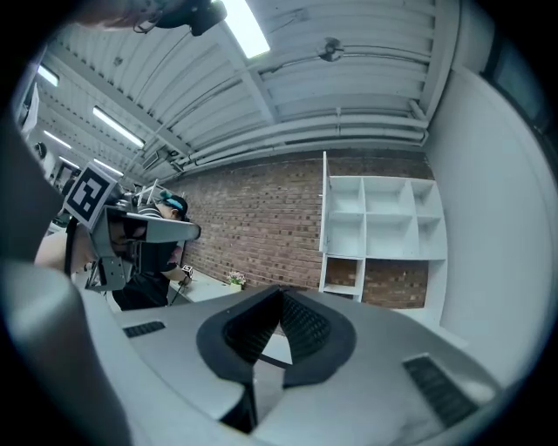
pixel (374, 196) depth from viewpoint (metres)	1.09
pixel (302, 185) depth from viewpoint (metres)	1.47
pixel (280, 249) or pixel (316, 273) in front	pixel (316, 273)
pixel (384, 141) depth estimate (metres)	1.10
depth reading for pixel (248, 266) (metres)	1.43
